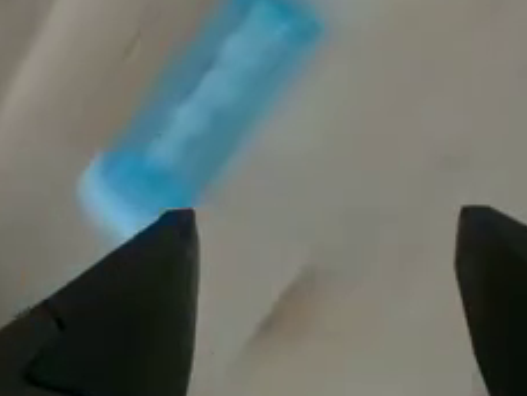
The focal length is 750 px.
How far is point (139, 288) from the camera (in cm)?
7.8
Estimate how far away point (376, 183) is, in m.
0.176
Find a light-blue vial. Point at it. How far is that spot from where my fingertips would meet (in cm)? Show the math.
Where the fingertips would meet: pixel (327, 243), depth ~ 11.0 cm
Light-blue vial: pixel (208, 118), depth ~ 17.9 cm
Forward = object depth - fingertip depth = 17.9 - 11.0 = 6.9 cm
Right of the fingertips ~ -2.2 cm
Down from the fingertips ~ -1.8 cm
Straight-line distance = sqrt(forward**2 + right**2 + down**2) = sqrt(6.9**2 + (-2.2)**2 + (-1.8)**2) = 7.5 cm
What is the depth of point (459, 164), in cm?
17.1
